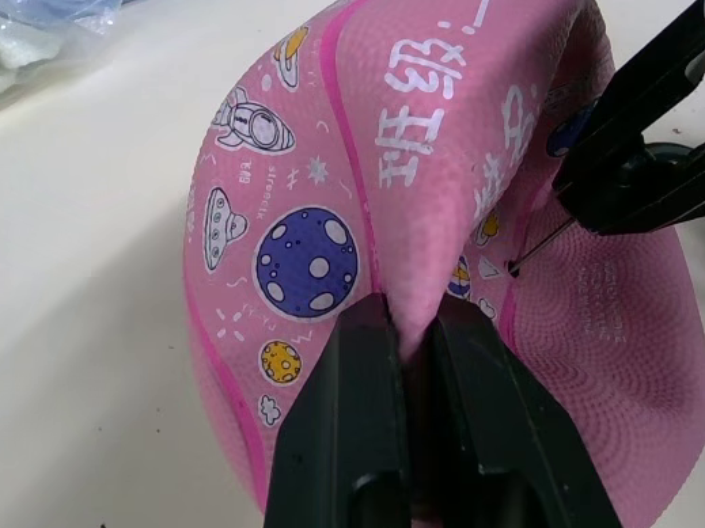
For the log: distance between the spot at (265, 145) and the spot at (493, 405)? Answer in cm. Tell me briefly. Best guess: 8.5 cm.
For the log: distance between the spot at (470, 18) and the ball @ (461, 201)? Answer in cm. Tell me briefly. Best guess: 4.1 cm.
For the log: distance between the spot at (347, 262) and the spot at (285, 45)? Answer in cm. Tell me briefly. Best guess: 5.6 cm.
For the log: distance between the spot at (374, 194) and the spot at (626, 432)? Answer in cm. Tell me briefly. Best guess: 8.5 cm.
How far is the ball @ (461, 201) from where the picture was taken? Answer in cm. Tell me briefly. That's 8.3 cm.
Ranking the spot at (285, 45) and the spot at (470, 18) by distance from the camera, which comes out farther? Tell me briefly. The spot at (285, 45) sits farther back.
